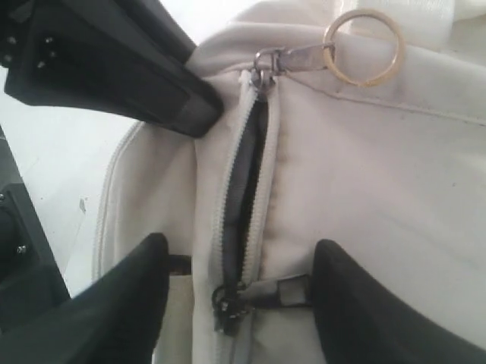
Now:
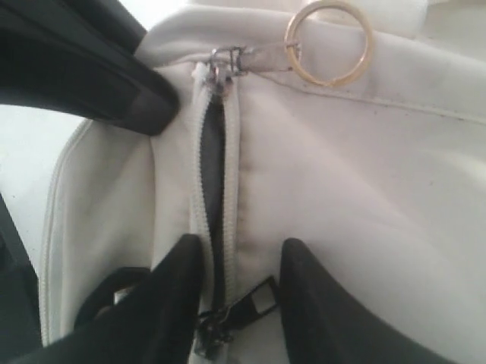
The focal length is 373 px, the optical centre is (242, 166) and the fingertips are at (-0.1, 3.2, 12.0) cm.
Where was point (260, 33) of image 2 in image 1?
[298, 42]
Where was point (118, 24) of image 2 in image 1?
[171, 38]
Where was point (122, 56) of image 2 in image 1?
[176, 66]
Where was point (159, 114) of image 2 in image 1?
[205, 118]
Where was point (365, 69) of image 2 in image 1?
[396, 72]
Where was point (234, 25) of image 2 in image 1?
[276, 38]
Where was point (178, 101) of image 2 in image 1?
[223, 106]
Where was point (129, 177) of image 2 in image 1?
[173, 174]
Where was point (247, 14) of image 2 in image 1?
[286, 28]
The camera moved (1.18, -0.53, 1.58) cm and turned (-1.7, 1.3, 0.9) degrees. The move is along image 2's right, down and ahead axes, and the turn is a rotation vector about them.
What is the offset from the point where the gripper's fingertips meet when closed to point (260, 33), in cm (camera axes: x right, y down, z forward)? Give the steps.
Same point in image 1: (298, 42)
Lens distortion: small
Corrected for the turn = (298, 42) rotated by (1.7, -1.3, -0.9) degrees = (288, 29)
Parallax in x = 288 − 260 = 28 px
Pixels from centre = 288 − 242 = 46 px
Depth = (focal length × move right − pixels from centre × move ahead) / parallax = (373 × 1.18 − 46 × 1.58) / 28 = (440.14 − 72.68) / 28 = 367.46 / 28 = 13.1 cm
Right of the camera = (x − centre x) × depth / focal length = (260 − 242) × 13.1 / 373 = 0.6 cm
Down from the camera = (y − centre y) × depth / focal length = (33 − 166) × 13.1 / 373 = -4.7 cm
Offset = (right, down, depth) − fingertips = (0.6, -4.7, 13.1) − (-0.1, 3.2, 12.0) = (0.7, -7.9, 1.1) cm
If I closed now, would that point be between the fingertips? no
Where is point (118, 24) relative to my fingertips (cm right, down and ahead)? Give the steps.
Same point in image 1: (171, 38)
Lens distortion: small
Corrected for the turn = (171, 38) rotated by (1.7, -1.3, -0.9) degrees = (159, 26)
Parallax in x = 159 − 118 = 41 px
Pixels from centre = 159 − 242 = -83 px
Depth = (focal length × move right − pixels from centre × move ahead) / parallax = (373 × 1.18 − (-83) × 1.58) / 41 = (440.14 − (-131.14)) / 41 = 571.28 / 41 = 13.9 cm
Right of the camera ≈ -4.5 cm
Down from the camera ≈ -5.2 cm
Offset = (right, down, depth) − fingertips = (-4.5, -5.2, 13.9) − (-0.1, 3.2, 12.0) = (-4.4, -8.4, 1.9) cm
If I closed now, would that point be between the fingertips? no
